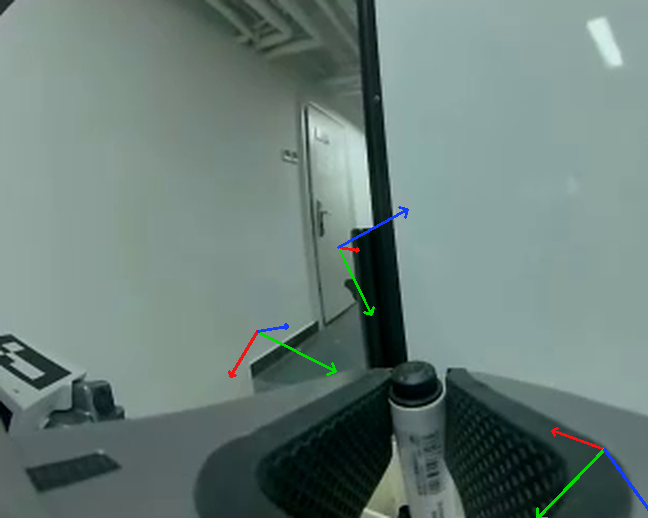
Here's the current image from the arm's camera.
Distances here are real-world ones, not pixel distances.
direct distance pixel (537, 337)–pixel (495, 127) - 15.9cm
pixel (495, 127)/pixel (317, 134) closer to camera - pixel (495, 127)
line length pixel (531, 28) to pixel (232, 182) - 195.0cm
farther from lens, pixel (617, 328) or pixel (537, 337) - pixel (537, 337)
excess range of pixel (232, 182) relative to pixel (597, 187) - 180.6cm
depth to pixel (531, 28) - 16.1cm
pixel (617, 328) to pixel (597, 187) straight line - 10.0cm
